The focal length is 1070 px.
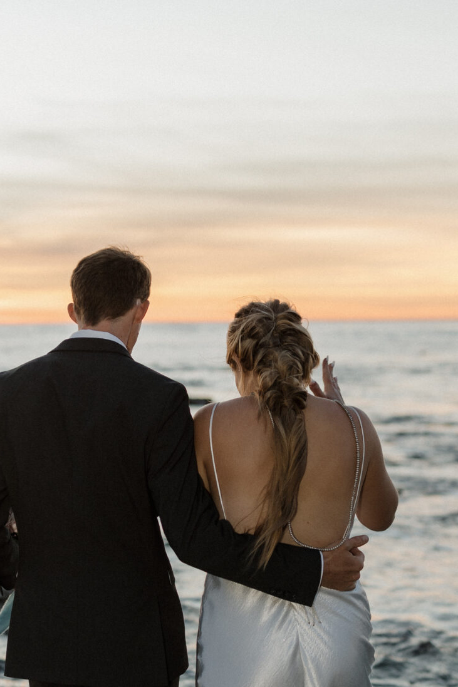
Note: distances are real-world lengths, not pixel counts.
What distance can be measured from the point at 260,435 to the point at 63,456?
0.60 metres

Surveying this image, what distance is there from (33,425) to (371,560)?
28.0 ft

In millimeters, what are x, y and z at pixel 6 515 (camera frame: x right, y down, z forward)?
(-660, 512, 3157)

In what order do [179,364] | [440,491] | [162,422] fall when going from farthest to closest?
[179,364] → [440,491] → [162,422]

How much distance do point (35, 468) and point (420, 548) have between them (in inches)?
363

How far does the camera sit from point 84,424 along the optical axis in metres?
2.95

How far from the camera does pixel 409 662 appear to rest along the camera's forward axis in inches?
301

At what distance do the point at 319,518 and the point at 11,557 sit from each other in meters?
0.95

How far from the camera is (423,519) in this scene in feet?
43.7

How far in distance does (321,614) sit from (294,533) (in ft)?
0.83

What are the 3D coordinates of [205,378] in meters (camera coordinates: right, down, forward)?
(-0.92, 1.42, 42.19)

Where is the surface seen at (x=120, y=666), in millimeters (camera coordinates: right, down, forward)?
(-302, 901, 2961)

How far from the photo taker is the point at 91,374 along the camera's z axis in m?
2.98

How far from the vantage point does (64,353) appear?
3046 mm

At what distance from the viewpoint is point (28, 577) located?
10.2 feet

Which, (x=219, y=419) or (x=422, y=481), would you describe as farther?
(x=422, y=481)

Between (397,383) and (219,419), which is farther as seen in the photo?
(397,383)

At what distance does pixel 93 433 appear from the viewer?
295 cm

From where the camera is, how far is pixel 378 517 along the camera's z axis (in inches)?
136

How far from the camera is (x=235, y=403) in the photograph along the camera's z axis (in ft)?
10.7

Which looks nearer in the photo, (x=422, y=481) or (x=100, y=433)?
(x=100, y=433)

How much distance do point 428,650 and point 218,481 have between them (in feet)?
17.2

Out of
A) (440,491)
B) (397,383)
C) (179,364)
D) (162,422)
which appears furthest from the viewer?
(179,364)
